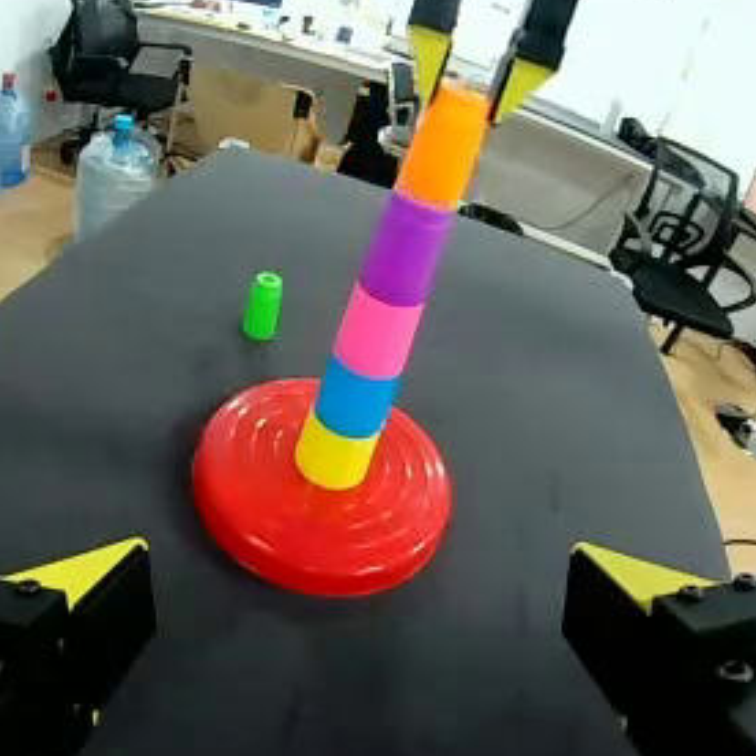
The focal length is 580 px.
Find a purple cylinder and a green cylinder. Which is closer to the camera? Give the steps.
Purple cylinder: at (404, 256), depth ≈ 27.0 cm
Green cylinder: at (269, 288), depth ≈ 47.6 cm
Compare the depths: 27.0 < 47.6
Closer to the camera: purple cylinder
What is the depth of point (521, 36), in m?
0.225
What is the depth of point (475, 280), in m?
0.731
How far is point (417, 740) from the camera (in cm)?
25.1
